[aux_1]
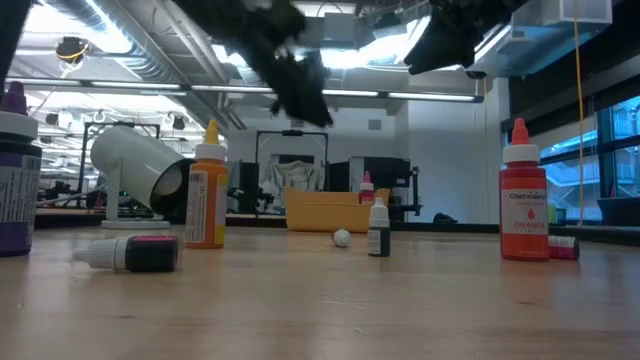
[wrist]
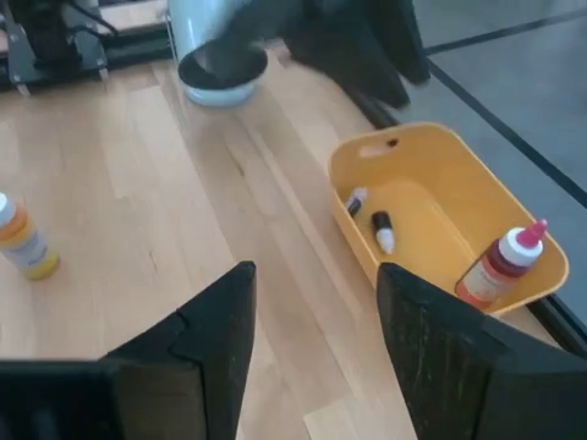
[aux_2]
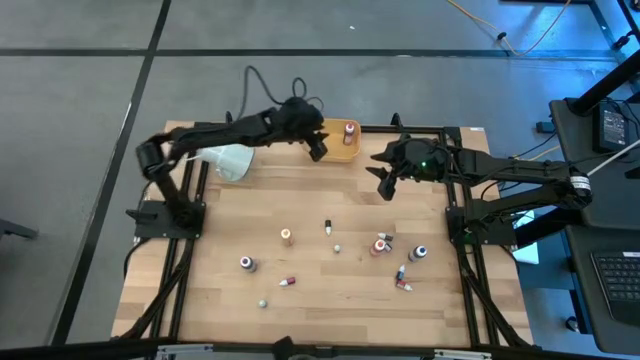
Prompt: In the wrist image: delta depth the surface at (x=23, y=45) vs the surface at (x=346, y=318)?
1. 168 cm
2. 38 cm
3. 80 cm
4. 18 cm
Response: 4.

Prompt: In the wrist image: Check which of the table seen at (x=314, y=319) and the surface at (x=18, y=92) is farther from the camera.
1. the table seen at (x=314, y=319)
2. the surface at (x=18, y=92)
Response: 2.

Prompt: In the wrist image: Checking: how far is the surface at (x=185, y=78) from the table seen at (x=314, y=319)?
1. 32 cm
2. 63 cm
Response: 1.

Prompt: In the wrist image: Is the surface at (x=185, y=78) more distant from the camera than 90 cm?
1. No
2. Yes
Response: 1.

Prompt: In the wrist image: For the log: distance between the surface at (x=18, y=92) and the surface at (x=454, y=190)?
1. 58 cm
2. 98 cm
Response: 1.

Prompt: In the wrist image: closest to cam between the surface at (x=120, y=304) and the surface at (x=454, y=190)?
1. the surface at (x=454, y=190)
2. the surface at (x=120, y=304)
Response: 2.

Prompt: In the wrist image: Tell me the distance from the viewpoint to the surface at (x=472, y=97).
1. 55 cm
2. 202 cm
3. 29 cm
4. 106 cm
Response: 2.

